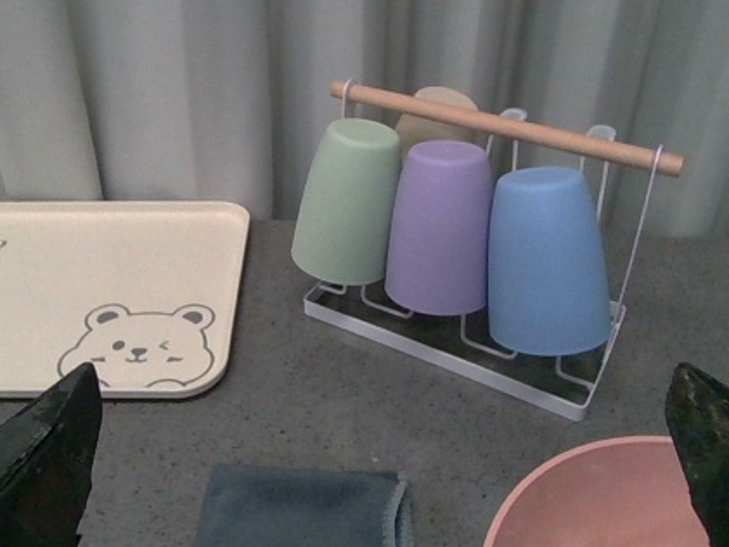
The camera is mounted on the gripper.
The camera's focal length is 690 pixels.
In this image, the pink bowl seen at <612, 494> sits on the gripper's right.
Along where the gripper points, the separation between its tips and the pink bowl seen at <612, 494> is 15 centimeters.
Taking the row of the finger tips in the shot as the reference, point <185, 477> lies below it.
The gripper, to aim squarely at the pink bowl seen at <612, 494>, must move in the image down.
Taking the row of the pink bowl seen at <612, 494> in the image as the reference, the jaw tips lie above it.
